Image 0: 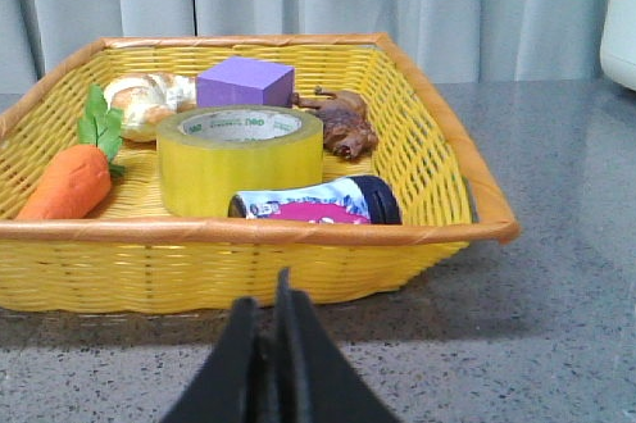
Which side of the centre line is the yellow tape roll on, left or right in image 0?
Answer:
left
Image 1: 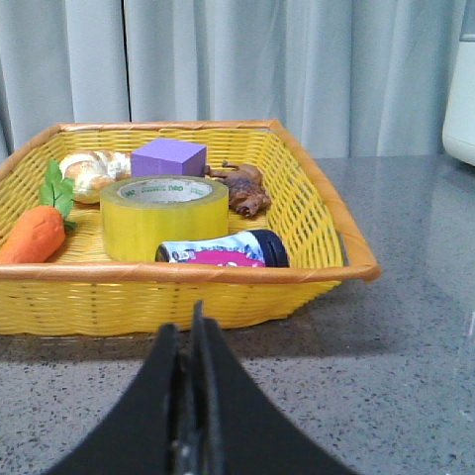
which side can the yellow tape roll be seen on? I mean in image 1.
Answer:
left
